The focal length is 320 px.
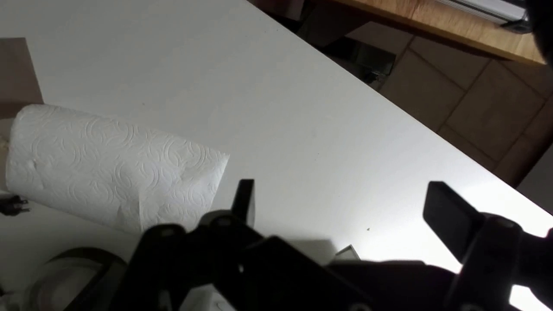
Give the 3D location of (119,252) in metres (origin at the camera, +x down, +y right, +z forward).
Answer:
(0.156, -0.259, 0.516)

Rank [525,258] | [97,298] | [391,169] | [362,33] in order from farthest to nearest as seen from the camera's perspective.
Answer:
[362,33] > [391,169] > [97,298] > [525,258]

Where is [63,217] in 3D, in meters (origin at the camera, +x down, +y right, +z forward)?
(0.095, -0.337, 0.496)

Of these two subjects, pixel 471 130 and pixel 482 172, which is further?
pixel 471 130

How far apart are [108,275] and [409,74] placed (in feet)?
3.894

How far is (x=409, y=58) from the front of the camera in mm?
1216

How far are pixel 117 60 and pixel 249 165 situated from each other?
240 mm

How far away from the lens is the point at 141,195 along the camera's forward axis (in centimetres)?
47.5

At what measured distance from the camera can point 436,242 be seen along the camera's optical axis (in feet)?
1.794

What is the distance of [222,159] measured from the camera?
1.587ft

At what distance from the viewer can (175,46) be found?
446 mm

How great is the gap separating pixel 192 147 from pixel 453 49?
116.2 cm

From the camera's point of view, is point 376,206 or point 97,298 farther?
point 376,206

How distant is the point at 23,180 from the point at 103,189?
0.344ft

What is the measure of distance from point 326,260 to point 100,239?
372 millimetres

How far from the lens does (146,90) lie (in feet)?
1.500

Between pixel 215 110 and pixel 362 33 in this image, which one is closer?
pixel 215 110

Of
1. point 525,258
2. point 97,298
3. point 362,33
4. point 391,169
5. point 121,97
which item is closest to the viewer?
point 525,258

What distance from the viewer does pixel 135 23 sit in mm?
435

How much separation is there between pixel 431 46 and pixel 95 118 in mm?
1192

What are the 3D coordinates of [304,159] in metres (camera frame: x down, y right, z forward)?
(0.004, 0.041, 0.498)

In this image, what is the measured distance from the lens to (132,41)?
1.446 ft

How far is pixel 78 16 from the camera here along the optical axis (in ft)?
1.410
